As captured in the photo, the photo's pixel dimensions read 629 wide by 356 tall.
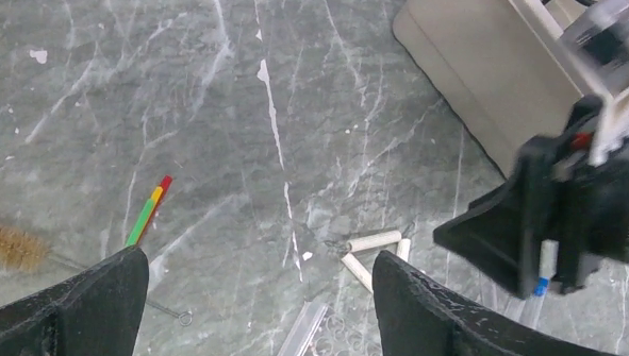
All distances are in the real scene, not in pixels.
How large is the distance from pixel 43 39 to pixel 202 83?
0.409ft

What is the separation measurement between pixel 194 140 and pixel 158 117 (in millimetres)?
34

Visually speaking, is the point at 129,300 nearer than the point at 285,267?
Yes

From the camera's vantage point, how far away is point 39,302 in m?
0.09

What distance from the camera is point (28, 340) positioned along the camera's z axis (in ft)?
0.24

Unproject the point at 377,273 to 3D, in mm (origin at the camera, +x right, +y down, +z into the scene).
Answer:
(19, 30, 143)

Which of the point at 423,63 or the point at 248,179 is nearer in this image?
the point at 248,179

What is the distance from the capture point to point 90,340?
9.8 cm

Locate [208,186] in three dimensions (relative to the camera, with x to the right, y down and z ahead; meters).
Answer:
(-0.085, 0.007, 0.362)

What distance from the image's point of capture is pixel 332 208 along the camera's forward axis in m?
0.40

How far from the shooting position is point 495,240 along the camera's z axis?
296 millimetres

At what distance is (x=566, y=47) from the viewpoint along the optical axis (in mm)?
241

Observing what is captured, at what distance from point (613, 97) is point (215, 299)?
27.7cm

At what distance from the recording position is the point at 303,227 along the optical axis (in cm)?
38.5

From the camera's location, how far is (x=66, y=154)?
0.33 meters

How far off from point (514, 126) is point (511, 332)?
14.97 inches

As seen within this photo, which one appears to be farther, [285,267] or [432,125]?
[432,125]

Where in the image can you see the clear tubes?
(296,349)
